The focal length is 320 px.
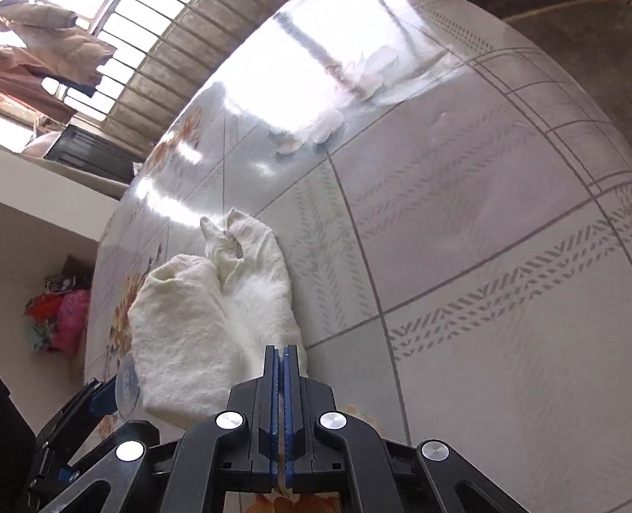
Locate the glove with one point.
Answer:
(202, 332)

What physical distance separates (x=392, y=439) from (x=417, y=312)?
5.1 centimetres

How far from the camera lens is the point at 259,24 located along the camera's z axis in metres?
1.759

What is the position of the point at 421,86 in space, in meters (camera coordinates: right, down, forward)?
(0.062, -0.098, 0.162)

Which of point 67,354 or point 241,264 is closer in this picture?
point 241,264

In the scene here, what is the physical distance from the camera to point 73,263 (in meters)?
1.136

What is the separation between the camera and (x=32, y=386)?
36.33 inches

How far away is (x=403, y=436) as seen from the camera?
0.347 feet

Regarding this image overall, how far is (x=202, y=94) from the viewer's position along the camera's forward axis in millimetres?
433

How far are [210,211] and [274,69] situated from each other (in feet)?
0.544

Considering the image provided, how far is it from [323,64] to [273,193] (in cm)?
12.6

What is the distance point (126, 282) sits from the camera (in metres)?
0.378

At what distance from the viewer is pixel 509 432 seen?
82 mm

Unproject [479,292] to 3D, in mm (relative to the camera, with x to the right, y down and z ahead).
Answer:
(61, 12, 109)

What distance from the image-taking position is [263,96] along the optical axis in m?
0.286

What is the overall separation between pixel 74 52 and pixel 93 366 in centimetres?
165.6

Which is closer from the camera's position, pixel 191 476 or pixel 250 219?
pixel 191 476

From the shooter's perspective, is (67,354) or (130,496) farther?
(67,354)
